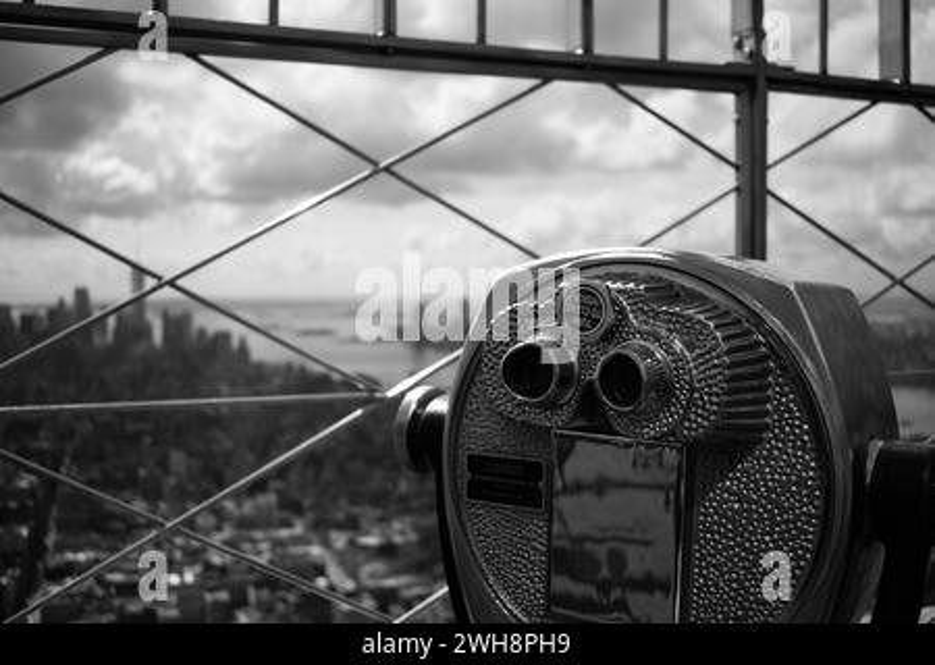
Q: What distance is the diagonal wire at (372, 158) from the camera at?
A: Approximately 1.94 metres.
